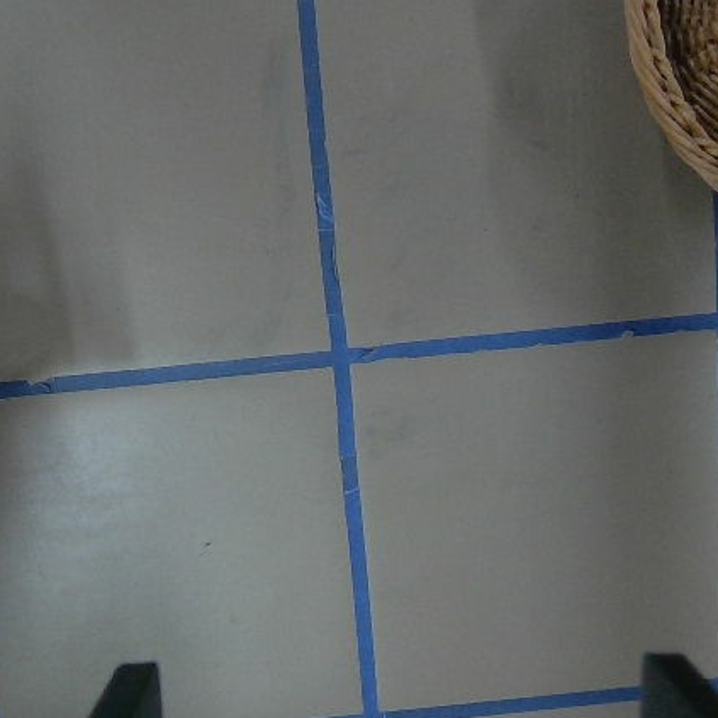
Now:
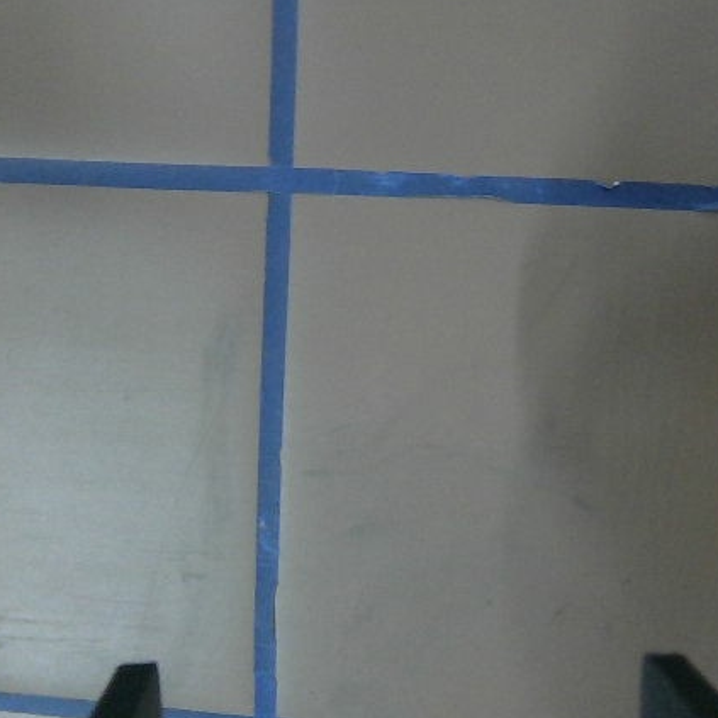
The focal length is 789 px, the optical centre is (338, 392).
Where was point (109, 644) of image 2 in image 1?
[218, 314]
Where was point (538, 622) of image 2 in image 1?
[522, 237]
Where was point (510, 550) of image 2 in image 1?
[494, 187]
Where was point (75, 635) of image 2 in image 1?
[192, 312]
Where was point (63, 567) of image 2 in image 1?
[177, 259]
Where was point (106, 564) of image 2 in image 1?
[208, 251]
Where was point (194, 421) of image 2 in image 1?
[260, 129]
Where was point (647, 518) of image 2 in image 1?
[583, 147]
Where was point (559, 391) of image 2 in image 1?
[510, 65]
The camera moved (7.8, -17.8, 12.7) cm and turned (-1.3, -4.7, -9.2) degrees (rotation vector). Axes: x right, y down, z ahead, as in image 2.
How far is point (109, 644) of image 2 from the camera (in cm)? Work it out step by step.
Match in image 1: (218, 314)
Lens distortion: small
Without the rotation = (218, 314) rotated by (1.3, 4.7, 9.2) degrees = (298, 284)
Disparity in y = 284 - 644 = -360 px
Pixels from centre = 284 - 392 = -108 px
Depth = (focal length · move down - pixels from centre · move ahead) / disparity = (789 · (-17.8) - (-108) · 12.7) / (-360) = (-14044.2 - (-1371.6)) / (-360) = -12672.6 / (-360) = 35.2 cm
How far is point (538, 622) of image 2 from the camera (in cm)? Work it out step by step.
Match in image 1: (522, 237)
Lens distortion: small
Without the rotation = (522, 237) rotated by (1.3, 4.7, 9.2) degrees = (617, 252)
Disparity in y = 252 - 622 = -370 px
Pixels from centre = 252 - 392 = -140 px
Depth = (focal length · move down - pixels from centre · move ahead) / disparity = (789 · (-17.8) - (-140) · 12.7) / (-370) = (-14044.2 - (-1778)) / (-370) = -12266.2 / (-370) = 33.2 cm
